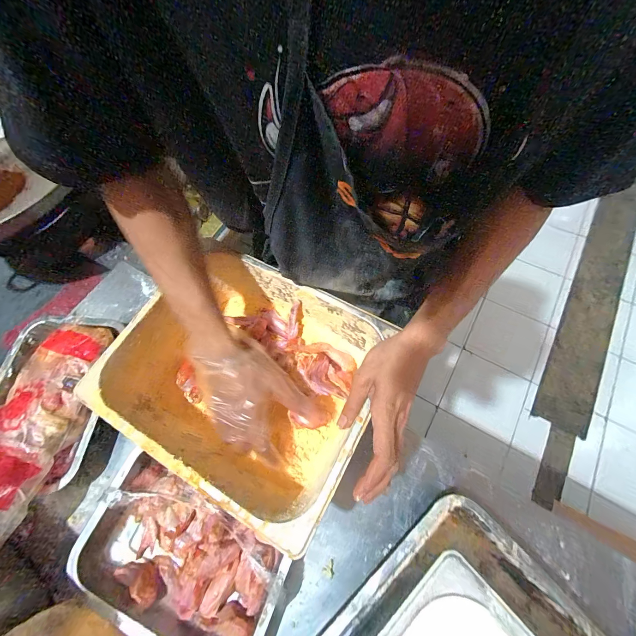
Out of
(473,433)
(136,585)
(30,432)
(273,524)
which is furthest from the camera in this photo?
(473,433)

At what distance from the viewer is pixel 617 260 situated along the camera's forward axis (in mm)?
1500

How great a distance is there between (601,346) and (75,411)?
75.54 inches

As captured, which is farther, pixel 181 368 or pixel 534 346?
pixel 534 346

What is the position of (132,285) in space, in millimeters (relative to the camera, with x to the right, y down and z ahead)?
(-367, -63, 579)

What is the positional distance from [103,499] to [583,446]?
1.628 m

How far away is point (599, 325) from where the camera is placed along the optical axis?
1425 mm

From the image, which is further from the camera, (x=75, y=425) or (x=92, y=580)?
(x=75, y=425)

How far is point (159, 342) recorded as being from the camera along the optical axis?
0.434 m

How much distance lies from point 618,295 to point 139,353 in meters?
1.996

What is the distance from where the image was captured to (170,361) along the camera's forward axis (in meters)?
0.452

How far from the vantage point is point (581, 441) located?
3.952 feet

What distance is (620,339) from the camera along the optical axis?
4.308ft

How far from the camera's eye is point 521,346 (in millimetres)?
1438

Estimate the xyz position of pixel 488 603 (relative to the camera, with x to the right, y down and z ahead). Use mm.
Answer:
(147, 247, 254)

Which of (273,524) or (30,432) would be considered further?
(30,432)

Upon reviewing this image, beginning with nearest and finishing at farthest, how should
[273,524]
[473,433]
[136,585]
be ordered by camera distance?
[273,524], [136,585], [473,433]

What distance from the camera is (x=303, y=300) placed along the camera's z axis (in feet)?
1.355

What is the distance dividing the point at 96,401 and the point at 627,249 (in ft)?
7.309

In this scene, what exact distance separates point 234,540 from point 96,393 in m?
0.247

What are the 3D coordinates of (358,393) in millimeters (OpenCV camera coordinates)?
(46, 84, 328)

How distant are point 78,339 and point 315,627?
522 millimetres

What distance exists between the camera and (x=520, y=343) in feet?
4.757
